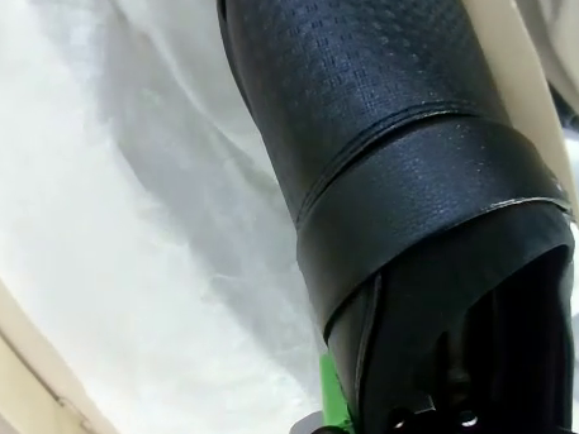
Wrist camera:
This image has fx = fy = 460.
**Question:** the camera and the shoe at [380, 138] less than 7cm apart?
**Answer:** No.

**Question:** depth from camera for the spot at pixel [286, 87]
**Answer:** 11.6cm.

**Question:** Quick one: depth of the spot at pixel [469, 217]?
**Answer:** 8.8cm.

